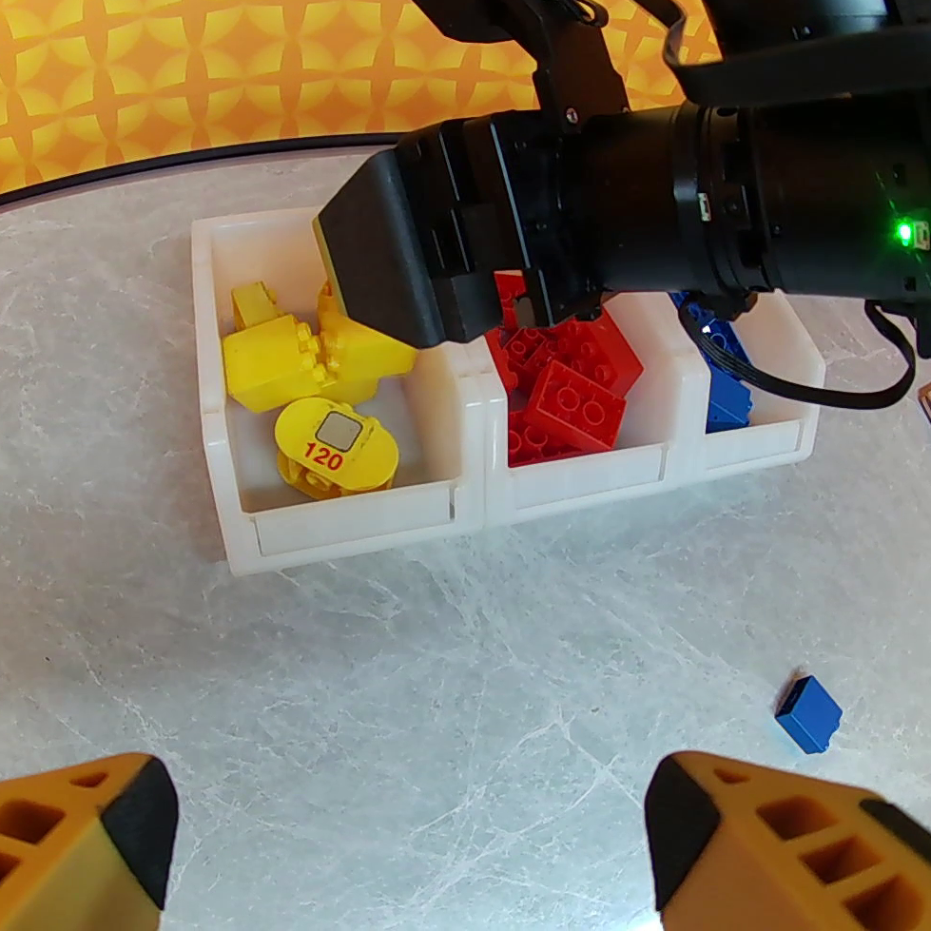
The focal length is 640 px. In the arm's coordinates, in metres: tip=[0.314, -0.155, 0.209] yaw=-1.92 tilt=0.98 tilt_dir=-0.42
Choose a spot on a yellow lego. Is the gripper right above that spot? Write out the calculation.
Yellow lego: pixel (337, 452)
Spot straight below the gripper: (318, 779)
Error right in the image ≈ 0.006 m
Error up in the image ≈ 0.151 m
Image right, in the arm's axes = (cos(yaw), sin(yaw)) = (cos(-1.92), sin(-1.92)) = (-0.342, -0.940)
Image up, in the arm's axes = (-sin(yaw), cos(yaw)) = (0.940, -0.342)
Move = error right × image right + error up × image up = 0.006 × (-0.342, -0.940) + 0.151 × (0.940, -0.342) = (0.140, -0.057) m
New position = tip + move = (0.314, -0.155) + (0.140, -0.057) = (0.454, -0.212) m
Length of the move = √(0.140² + (-0.057)²) = 0.151 m
Lined up (within 0.02 m)? 0.151 ≥ 0.02, so no
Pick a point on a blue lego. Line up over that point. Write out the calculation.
Blue lego: pixel (810, 716)
Spot straight below the gripper: (318, 779)
Error right in the image ≈ 0.275 m
Error up in the image ≈ 0.001 m
Image right, in the arm's axes = (cos(yaw), sin(yaw)) = (cos(-1.92), sin(-1.92)) = (-0.342, -0.940)
Image up, in the arm's axes = (-sin(yaw), cos(yaw)) = (0.940, -0.342)
Move = error right × image right + error up × image up = 0.275 × (-0.342, -0.940) + 0.001 × (0.940, -0.342) = (-0.093, -0.259) m
New position = tip + move = (0.314, -0.155) + (-0.093, -0.259) = (0.221, -0.414) m
Length of the move = √((-0.093)² + (-0.259)²) = 0.275 m
Already lined up (within 0.02 m)? 0.275 ≥ 0.02, so no
